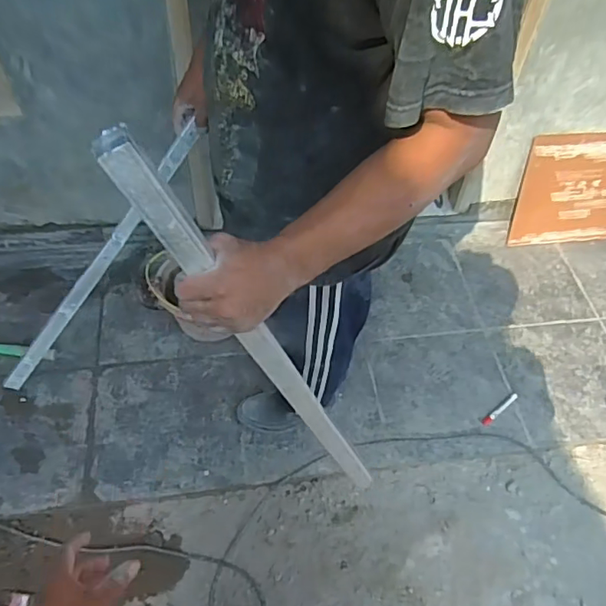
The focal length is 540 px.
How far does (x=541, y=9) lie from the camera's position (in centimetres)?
149.7

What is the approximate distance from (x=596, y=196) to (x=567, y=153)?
0.25 metres

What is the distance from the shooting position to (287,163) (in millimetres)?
705

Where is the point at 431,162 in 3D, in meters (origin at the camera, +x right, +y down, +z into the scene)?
(0.127, -0.139, 0.537)

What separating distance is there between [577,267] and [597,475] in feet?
2.51

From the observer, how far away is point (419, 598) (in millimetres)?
1326

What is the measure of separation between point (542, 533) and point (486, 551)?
6.86 inches

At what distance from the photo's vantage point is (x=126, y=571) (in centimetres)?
58.5

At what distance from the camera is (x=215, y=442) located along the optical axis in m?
1.47

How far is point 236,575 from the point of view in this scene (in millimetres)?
1349

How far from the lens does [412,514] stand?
143.5 centimetres

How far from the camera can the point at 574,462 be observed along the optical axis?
5.073 ft

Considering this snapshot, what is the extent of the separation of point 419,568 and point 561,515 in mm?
438

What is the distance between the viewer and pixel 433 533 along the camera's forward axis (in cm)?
142.7

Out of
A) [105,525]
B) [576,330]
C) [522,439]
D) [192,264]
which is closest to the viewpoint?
[192,264]

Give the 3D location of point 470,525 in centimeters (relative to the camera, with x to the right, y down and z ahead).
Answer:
(44.2, 58.6, 143.2)

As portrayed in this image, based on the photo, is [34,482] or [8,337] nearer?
[34,482]

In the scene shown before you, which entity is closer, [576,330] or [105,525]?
[105,525]

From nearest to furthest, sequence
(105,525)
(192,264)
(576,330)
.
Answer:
1. (192,264)
2. (105,525)
3. (576,330)

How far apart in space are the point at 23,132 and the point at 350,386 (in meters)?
1.17

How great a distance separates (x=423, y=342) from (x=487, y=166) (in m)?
0.71

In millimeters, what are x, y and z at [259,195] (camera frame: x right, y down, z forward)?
(-61, -152, 769)
